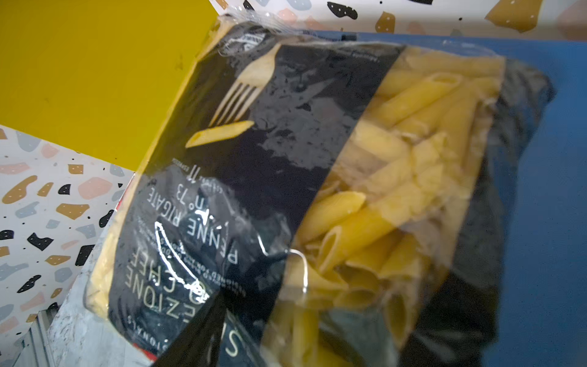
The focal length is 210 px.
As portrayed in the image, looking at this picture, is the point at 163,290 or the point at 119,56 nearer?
the point at 163,290

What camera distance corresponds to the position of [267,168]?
0.09 m

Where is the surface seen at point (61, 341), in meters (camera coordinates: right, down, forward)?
(-0.489, 0.322, 0.442)

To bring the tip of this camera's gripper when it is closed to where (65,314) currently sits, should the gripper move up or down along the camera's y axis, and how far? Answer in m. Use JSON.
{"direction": "down", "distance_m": 0.230}

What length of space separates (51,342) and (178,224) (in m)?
0.67

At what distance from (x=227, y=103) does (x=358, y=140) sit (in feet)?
0.23

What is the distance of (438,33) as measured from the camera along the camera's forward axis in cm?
24.7

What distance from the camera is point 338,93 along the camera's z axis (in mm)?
86

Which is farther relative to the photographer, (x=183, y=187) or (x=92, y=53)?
(x=92, y=53)

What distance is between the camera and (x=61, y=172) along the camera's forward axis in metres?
0.46

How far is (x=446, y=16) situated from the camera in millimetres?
228

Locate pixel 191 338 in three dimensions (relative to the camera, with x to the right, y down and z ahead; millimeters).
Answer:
(-31, 47, 65)

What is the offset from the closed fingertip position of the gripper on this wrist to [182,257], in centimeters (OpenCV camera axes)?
(-5.1, -1.6, 0.6)

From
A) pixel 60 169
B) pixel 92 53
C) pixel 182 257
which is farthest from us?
pixel 60 169

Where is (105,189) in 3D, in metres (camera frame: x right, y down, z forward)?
(-0.475, 0.018, 0.534)

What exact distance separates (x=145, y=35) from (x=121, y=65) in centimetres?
3.6

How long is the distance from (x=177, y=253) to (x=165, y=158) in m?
0.05

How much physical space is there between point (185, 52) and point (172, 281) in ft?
0.75

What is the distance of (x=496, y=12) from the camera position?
20.4cm

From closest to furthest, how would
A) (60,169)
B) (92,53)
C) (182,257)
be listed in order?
1. (182,257)
2. (92,53)
3. (60,169)

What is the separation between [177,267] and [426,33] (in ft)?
1.13

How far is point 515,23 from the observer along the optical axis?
205 mm

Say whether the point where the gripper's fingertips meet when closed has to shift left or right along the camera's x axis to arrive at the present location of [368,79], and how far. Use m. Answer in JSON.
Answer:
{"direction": "right", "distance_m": 0.034}

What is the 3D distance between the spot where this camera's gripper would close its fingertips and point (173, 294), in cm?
5.5

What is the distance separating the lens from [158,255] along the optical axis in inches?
4.21

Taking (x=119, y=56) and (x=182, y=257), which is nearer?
(x=182, y=257)

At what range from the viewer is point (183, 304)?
0.314ft
